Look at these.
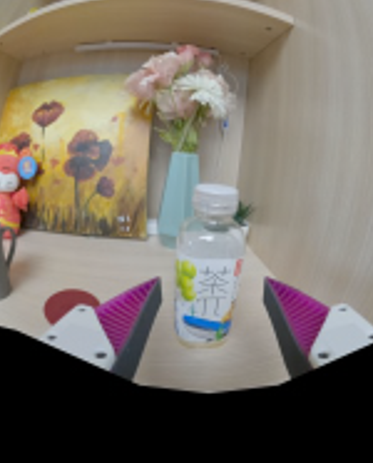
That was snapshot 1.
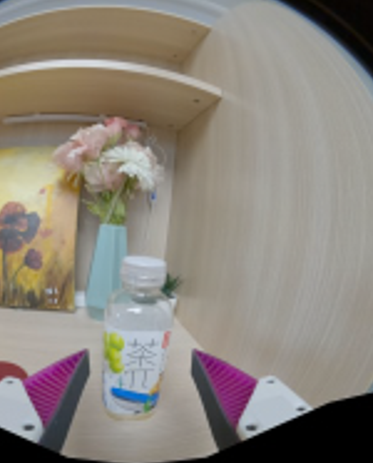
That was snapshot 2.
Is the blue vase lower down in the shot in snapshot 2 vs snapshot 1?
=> yes
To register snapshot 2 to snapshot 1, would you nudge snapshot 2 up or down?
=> up
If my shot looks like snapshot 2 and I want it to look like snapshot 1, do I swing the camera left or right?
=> left
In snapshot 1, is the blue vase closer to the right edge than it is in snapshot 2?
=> yes
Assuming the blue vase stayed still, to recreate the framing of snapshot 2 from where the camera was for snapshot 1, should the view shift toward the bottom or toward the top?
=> toward the top
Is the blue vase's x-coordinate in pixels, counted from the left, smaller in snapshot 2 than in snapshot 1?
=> yes
